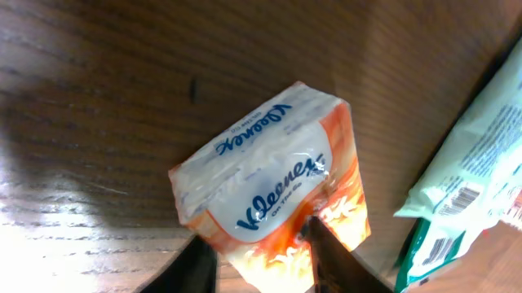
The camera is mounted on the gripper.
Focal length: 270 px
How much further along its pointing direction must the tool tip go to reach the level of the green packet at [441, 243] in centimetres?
Approximately 8.9 cm.
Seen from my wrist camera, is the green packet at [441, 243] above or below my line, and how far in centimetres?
Approximately 8.9 cm down.
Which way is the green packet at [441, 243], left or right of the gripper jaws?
Right, judging by the image.
